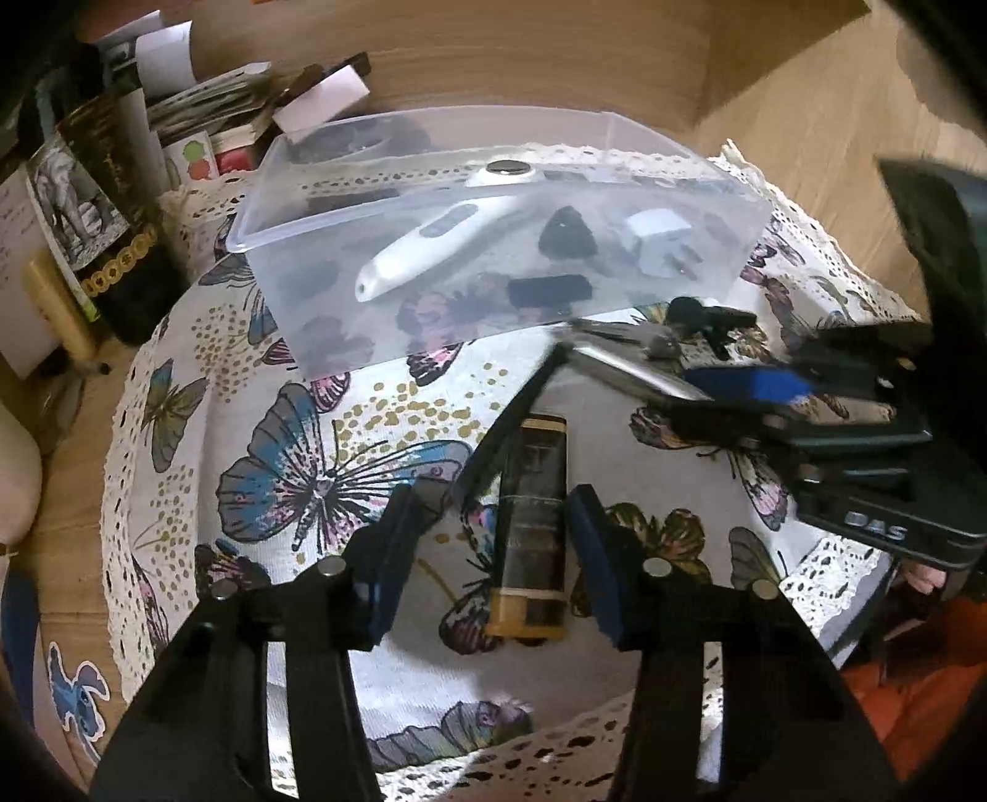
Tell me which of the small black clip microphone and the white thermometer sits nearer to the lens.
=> the white thermometer
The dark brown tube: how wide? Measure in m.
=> about 0.021 m
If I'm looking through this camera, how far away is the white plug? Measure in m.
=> about 0.154 m
